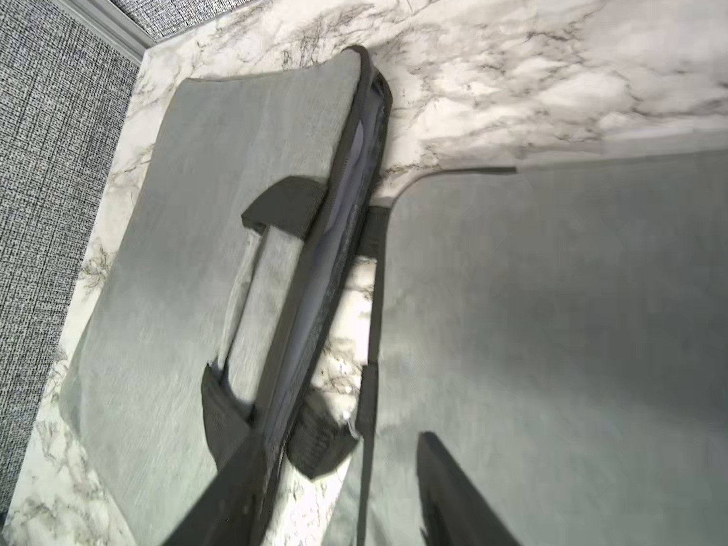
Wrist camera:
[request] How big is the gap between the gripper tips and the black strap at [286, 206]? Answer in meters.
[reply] roughly 0.153 meters
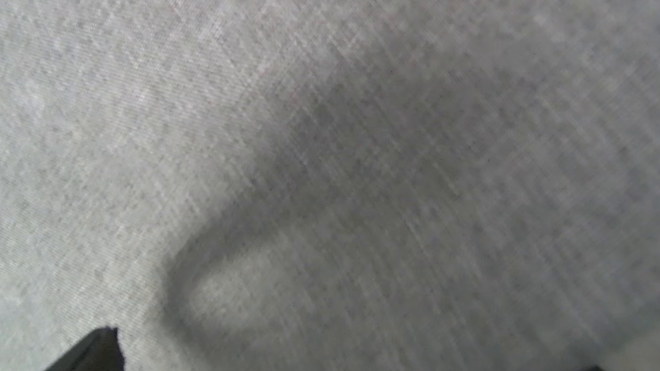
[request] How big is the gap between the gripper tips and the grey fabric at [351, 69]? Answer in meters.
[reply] roughly 0.062 meters
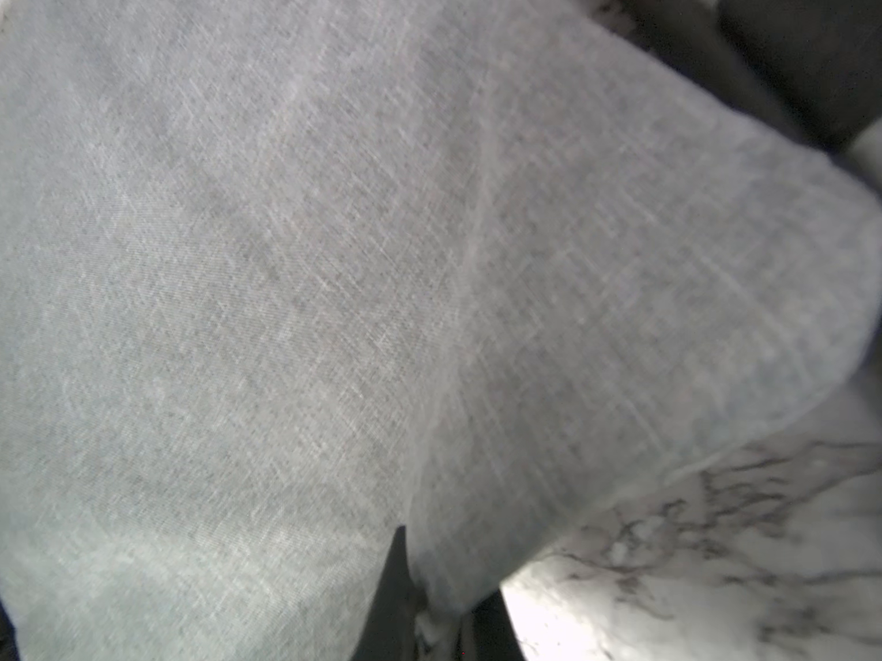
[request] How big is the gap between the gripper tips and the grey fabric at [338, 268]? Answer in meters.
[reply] roughly 0.074 meters
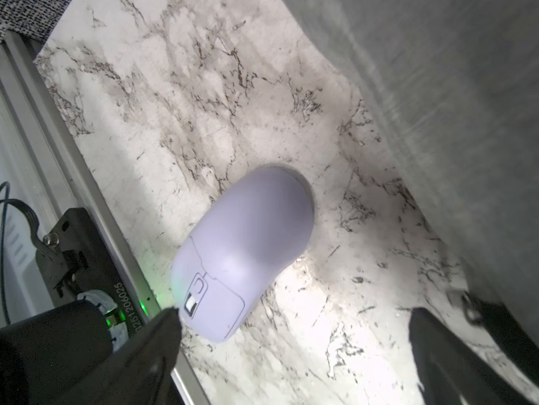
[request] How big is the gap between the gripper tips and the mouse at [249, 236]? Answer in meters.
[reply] roughly 0.059 meters
